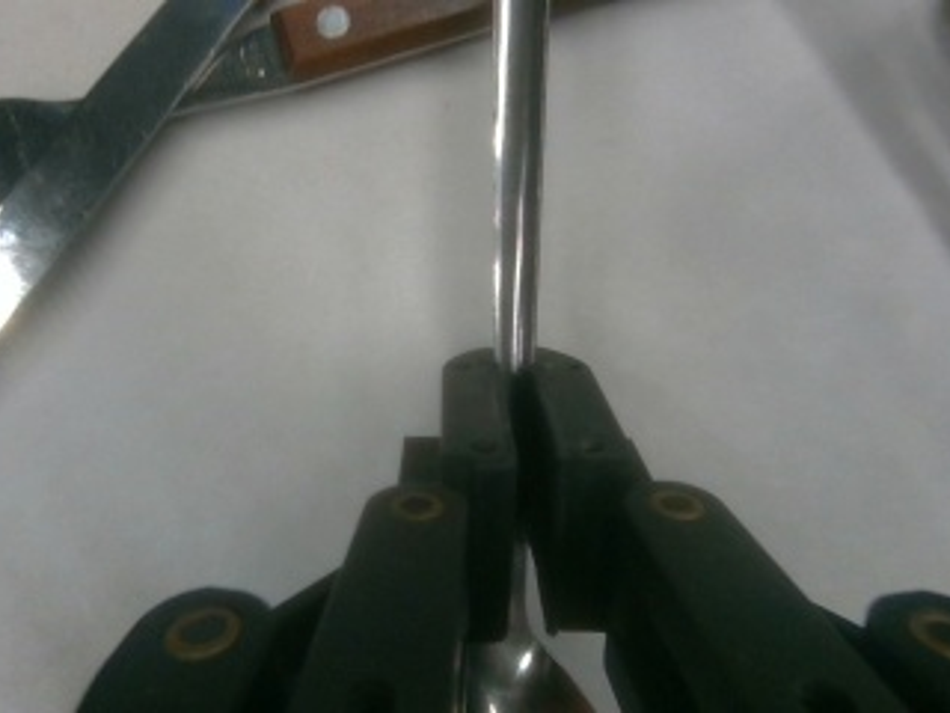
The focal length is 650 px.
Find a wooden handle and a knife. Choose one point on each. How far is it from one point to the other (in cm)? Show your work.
Wooden handle: at (336, 37), depth: about 11.3 cm
Knife: at (54, 200), depth: about 11.3 cm
Difference in the image plane: about 5.7 cm
Depth difference = 11.3 - 11.3 = 0.0 cm
Total distance = sqrt(difference in the image plane^2 + depth difference^2) = sqrt(5.7^2 + 0.0^2) = 5.7 cm
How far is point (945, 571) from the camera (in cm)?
12.1
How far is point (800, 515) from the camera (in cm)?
12.1
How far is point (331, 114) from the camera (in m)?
0.12
